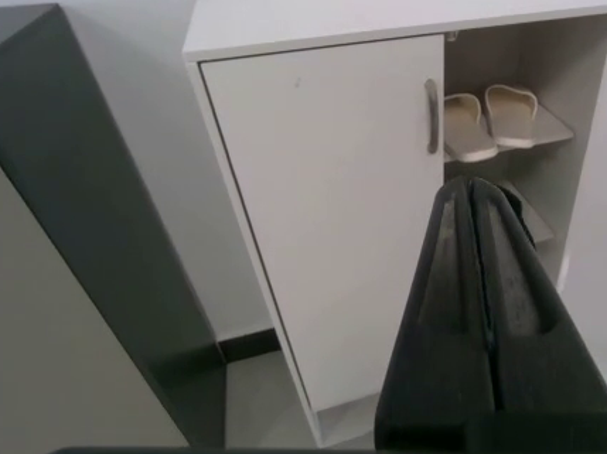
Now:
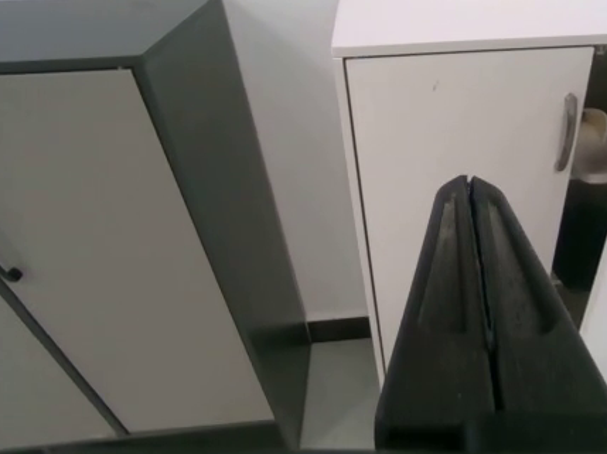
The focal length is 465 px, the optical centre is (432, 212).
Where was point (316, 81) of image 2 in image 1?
[187, 91]
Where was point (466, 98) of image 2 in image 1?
[329, 92]
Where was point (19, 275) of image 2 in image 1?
out of view
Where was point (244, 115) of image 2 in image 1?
[110, 133]
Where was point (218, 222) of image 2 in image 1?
[90, 247]
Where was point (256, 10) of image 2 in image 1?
[108, 21]
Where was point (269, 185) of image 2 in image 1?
[152, 205]
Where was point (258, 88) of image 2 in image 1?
[123, 103]
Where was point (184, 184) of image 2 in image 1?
[40, 209]
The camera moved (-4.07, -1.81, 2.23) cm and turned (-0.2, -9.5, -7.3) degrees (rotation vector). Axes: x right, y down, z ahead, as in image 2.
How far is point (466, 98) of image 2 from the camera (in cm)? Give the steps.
Match in image 1: (329, 92)
Lens distortion: small
Corrected for the turn = (329, 92) rotated by (0.2, 9.5, 7.3) degrees = (423, 86)
Shift in x = 423 - 466 = -43 px
Pixels from centre = 423 - 432 = -9 px
Depth = (focal length * move right - pixels from centre * move ahead) / shift = (465 * (-4.07) - (-9) * 2.23) / (-43) = (-1892.55 - (-20.07)) / (-43) = -1872.48 / (-43) = 43.5 cm
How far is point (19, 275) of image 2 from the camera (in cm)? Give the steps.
Match in image 1: out of view, so can't triangulate
Estimated depth ~ 49.2 cm
